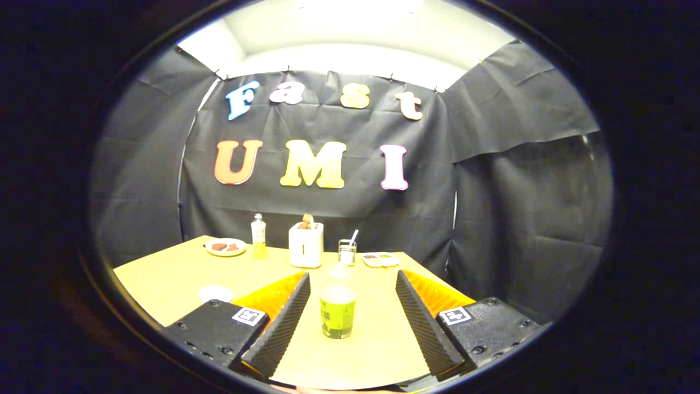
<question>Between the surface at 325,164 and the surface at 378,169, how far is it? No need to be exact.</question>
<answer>30 cm</answer>
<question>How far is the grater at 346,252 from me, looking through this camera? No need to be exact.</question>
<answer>70 cm</answer>
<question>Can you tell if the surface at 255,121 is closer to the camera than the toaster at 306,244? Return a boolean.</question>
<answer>false</answer>
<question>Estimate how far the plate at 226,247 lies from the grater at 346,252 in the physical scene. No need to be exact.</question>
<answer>57 cm</answer>
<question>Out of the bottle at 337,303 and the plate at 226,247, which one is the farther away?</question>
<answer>the plate</answer>
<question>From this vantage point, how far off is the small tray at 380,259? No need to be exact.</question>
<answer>71 cm</answer>
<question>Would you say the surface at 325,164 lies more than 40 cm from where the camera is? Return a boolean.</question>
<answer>true</answer>
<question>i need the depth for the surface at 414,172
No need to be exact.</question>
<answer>100 cm</answer>
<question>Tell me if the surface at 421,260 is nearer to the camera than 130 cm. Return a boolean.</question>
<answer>true</answer>
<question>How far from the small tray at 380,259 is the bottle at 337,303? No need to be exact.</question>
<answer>53 cm</answer>
